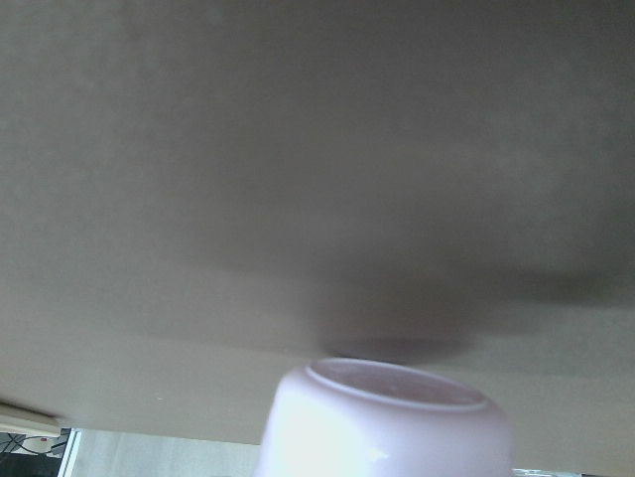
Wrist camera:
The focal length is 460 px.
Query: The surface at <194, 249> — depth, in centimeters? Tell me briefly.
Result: The depth of the surface at <194, 249> is 8.1cm.
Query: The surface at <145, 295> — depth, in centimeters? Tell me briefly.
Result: The depth of the surface at <145, 295> is 10.4cm.
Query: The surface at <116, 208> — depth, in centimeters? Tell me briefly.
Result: The depth of the surface at <116, 208> is 7.0cm.
